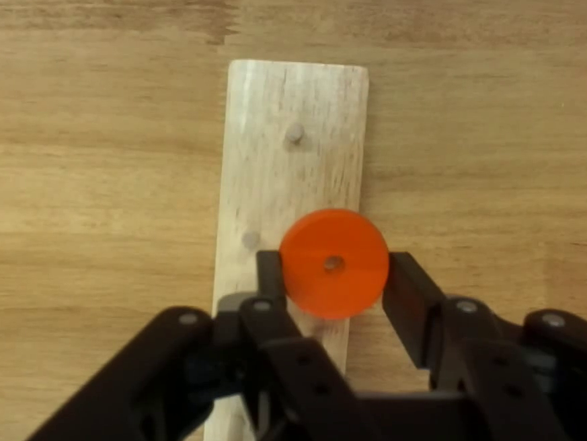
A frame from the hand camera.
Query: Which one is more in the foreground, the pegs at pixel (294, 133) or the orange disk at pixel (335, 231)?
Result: I'd say the orange disk.
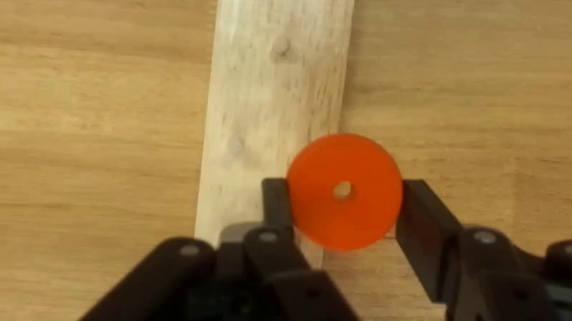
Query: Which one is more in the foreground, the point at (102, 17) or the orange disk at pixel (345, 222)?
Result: I'd say the orange disk at pixel (345, 222).
